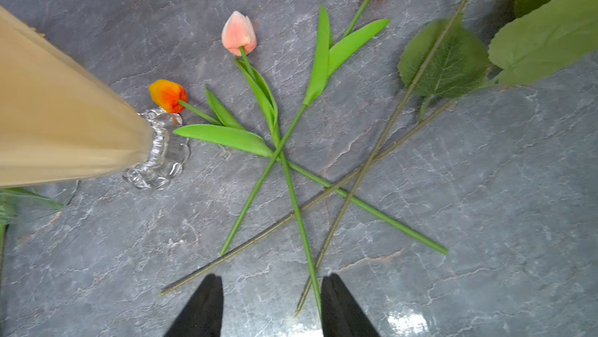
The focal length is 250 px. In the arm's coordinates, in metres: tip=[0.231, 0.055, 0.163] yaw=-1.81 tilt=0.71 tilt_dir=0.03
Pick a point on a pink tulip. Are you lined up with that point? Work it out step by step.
Pink tulip: pixel (239, 32)
Spot straight below the gripper: (303, 242)
Offset right in the image ~ -0.062 m
Offset up in the image ~ 0.197 m
Image right, in the arm's axes = (cos(yaw), sin(yaw)) = (cos(-1.81), sin(-1.81)) = (-0.237, -0.972)
Image up, in the arm's axes = (-sin(yaw), cos(yaw)) = (0.972, -0.237)
Move = offset right * image right + offset up * image up = -0.062 * (-0.237, -0.972) + 0.197 * (0.972, -0.237) = (0.206, 0.014) m
Target = tip + move = (0.231, 0.055) + (0.206, 0.014) = (0.437, 0.069) m
Distance to move = sqrt(0.206**2 + 0.014**2) = 0.206 m
Lined up (within 0.02 m)? 0.206 >= 0.02, so no
